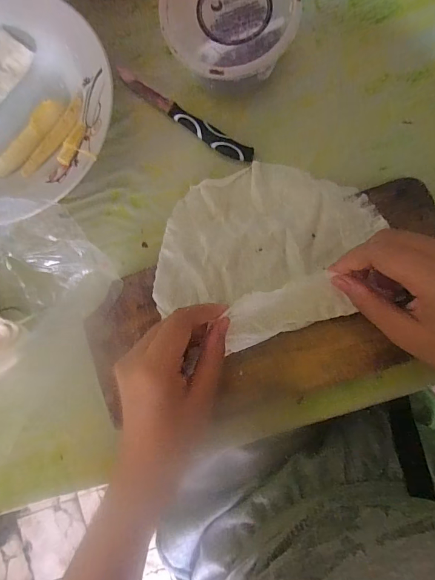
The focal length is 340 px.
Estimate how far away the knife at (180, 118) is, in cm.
31.0
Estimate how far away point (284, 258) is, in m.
0.26
